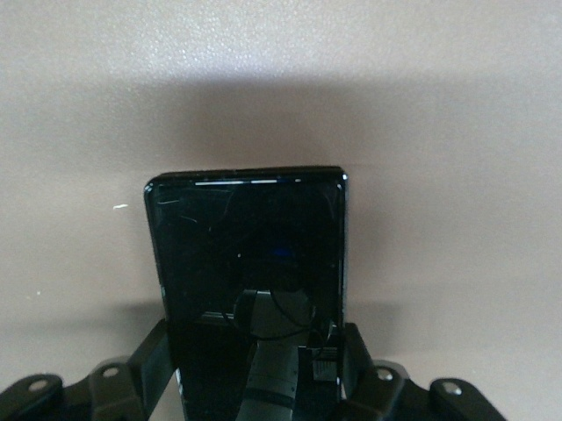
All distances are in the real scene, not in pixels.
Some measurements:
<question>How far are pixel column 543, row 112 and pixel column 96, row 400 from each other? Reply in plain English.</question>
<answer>~6.8 in</answer>
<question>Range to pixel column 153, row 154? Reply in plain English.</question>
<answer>The depth is 4.8 in.</answer>
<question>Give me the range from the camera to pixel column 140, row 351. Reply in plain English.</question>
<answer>Pixel column 140, row 351 sits about 5.0 in away.</answer>
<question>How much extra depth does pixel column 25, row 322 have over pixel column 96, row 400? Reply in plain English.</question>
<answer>Something like 1.8 in.</answer>
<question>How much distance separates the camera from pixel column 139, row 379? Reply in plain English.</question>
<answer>Roughly 4.6 in from the viewpoint.</answer>
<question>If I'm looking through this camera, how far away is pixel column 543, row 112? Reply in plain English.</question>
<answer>It's about 4.7 in away.</answer>
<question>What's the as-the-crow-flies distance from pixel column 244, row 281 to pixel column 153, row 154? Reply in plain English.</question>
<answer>Best guess: 2.2 in.</answer>
